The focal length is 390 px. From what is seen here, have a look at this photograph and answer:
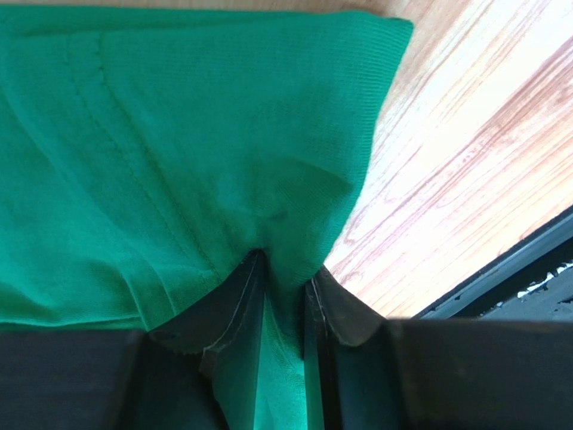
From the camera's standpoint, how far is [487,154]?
131 millimetres

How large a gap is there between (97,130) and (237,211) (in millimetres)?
47

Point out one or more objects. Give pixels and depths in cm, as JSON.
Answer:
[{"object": "green fabric", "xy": [85, 135], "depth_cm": 10.6}]

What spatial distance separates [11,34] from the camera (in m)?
0.09

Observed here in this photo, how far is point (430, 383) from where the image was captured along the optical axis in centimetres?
3.1

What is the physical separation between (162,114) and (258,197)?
3.8cm

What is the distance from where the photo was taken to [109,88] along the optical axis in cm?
9.9

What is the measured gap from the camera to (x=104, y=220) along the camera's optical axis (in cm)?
12.4

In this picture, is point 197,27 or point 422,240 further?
point 422,240

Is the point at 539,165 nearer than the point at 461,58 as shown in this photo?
No

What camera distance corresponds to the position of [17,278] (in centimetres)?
13.8

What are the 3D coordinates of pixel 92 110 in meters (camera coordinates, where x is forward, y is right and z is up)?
(0.102, -0.052, 0.028)

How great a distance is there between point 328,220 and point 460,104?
5.3 centimetres

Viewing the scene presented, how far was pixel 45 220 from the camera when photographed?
0.12m

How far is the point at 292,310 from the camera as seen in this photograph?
13.7cm

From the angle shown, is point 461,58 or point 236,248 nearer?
point 461,58

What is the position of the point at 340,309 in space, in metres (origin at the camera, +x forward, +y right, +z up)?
(0.086, 0.012, -0.021)

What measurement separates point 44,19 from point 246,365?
95mm
